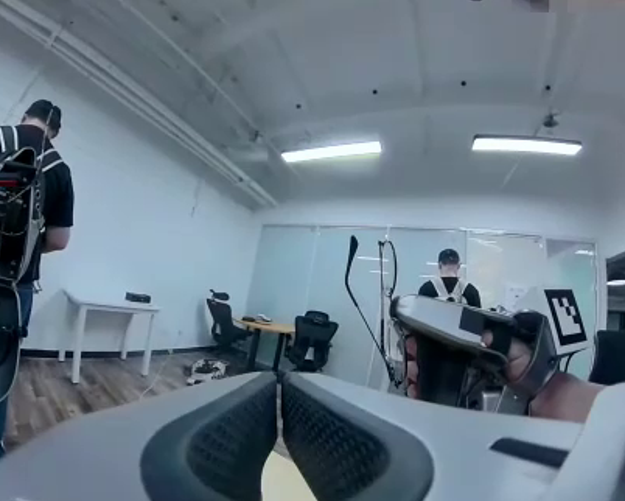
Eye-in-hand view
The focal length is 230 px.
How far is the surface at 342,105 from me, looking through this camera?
around 3.389 m
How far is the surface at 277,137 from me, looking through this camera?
around 4.016 m
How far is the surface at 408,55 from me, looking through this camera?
around 2.429 m
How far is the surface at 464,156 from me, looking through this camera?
around 3.875 m
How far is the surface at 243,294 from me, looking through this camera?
around 4.428 m
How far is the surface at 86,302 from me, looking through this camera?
around 1.496 m
